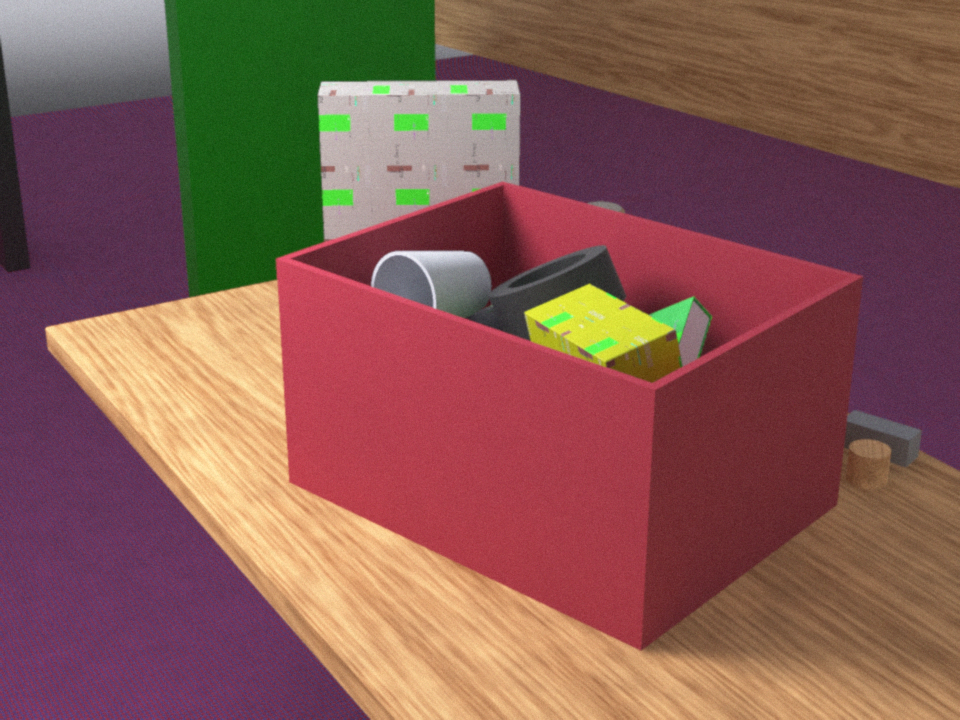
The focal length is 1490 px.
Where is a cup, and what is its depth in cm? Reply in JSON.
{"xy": [445, 274], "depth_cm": 130.5}
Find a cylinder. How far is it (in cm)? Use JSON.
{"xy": [868, 464], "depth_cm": 135.8}
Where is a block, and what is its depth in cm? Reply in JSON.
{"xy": [885, 434], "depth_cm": 140.9}
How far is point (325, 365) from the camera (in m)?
1.289
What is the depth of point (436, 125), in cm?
149.5
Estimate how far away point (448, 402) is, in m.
1.197
